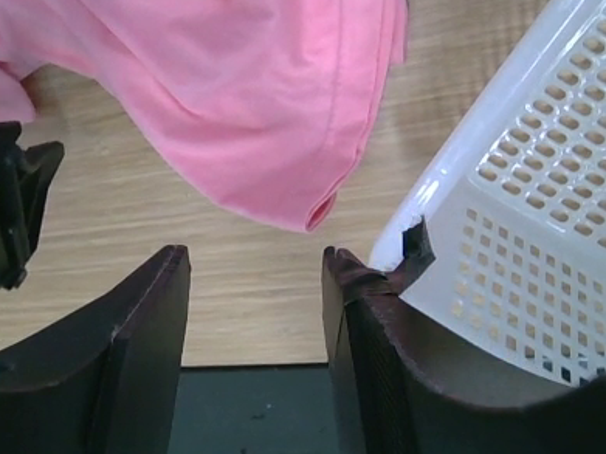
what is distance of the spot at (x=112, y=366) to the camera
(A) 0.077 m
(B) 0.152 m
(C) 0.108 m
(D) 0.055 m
A
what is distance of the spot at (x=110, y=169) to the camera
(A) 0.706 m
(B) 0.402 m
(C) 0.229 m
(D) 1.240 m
B
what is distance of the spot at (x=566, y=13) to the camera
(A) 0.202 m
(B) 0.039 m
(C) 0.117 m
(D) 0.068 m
A
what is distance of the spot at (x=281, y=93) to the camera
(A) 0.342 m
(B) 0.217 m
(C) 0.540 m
A
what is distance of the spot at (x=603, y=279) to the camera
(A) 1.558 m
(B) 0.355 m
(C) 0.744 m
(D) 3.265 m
B
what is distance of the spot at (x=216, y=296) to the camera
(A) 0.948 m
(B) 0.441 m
B
